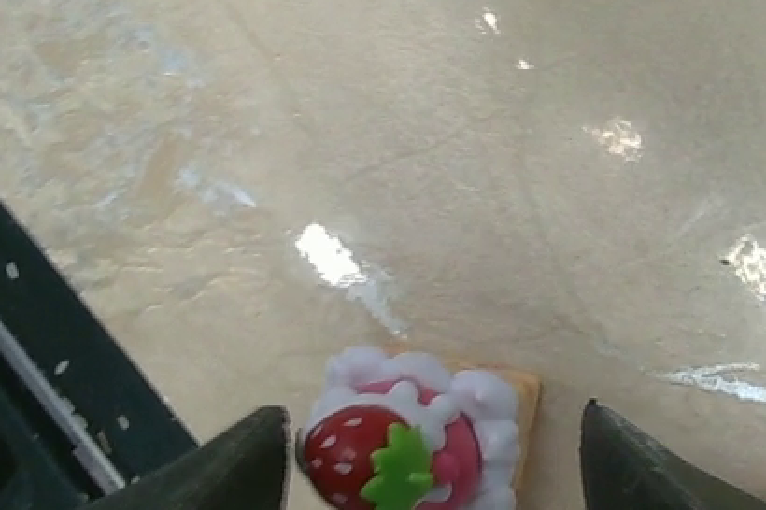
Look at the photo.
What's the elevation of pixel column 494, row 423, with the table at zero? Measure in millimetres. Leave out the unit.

31

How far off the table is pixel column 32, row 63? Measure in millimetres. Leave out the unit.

0

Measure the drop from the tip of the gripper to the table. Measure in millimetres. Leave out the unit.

49

